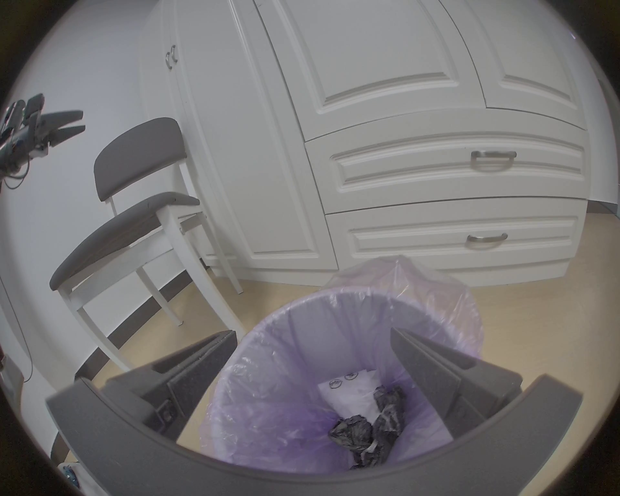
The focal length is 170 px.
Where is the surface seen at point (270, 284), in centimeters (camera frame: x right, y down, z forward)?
(-17.1, 15.2, 69.6)

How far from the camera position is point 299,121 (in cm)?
32.3

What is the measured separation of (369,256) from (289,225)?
0.25 metres

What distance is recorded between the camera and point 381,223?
0.38 metres

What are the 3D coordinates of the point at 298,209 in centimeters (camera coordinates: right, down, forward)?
(-3.1, -10.7, 44.8)

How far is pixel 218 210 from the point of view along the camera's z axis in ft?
1.93

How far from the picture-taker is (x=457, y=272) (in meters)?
0.35

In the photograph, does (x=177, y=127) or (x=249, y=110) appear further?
(x=177, y=127)

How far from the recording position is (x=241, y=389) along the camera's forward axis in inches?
5.43

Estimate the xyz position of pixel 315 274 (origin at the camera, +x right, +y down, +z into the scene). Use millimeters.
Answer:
(18, 90, 565)

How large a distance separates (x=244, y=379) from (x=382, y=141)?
1.448ft

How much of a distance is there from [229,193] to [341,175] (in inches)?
15.00

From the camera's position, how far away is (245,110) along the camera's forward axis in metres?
0.35

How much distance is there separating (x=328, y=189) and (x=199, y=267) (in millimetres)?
324

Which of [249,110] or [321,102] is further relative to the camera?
[249,110]

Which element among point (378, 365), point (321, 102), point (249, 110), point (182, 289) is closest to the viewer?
point (378, 365)

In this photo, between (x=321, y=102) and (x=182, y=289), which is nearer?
(x=321, y=102)

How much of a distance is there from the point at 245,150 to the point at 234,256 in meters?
0.46

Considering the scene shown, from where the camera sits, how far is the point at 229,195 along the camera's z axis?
0.53m

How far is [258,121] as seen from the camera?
0.35 meters

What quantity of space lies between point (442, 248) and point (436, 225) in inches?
2.58

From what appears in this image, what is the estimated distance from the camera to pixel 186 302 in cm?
74.6

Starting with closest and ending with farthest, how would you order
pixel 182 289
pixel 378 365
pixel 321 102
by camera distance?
1. pixel 378 365
2. pixel 321 102
3. pixel 182 289
